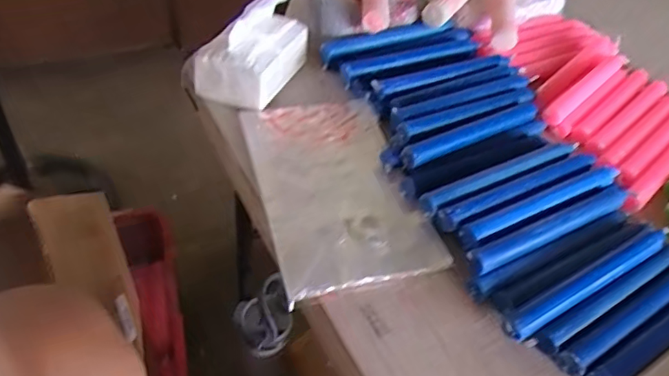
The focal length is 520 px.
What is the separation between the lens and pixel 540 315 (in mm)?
429

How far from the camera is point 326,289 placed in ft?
1.50

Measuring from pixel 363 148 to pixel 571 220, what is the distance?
8.74 inches

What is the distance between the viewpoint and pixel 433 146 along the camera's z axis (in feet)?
1.83

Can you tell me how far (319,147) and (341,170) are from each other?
0.04 metres

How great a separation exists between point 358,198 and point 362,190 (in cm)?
1.5

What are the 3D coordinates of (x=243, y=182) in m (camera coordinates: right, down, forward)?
(-0.101, -0.006, 0.573)

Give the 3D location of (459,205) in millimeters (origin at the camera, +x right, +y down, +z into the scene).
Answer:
(117, 16, 494)

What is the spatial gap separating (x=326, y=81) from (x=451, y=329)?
367mm

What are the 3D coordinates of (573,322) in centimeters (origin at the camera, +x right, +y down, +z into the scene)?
(19.9, 11.2, 44.0)

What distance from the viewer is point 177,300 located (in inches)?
43.92

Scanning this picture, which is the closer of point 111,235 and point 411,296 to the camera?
point 411,296

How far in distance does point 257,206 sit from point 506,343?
26.1 centimetres

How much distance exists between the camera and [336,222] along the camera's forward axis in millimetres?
494

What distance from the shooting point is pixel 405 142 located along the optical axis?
0.56m

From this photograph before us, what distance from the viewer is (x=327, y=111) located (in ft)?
2.02

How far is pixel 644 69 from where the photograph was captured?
0.76 m

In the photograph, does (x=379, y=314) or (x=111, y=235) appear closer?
(x=379, y=314)

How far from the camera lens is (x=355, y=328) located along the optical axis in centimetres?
43.6

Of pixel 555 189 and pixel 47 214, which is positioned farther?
pixel 47 214

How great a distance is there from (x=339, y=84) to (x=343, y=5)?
109 mm

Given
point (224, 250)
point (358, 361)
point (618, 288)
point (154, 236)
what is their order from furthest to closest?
1. point (224, 250)
2. point (154, 236)
3. point (618, 288)
4. point (358, 361)

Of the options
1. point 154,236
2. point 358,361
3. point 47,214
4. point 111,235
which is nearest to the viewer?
point 358,361
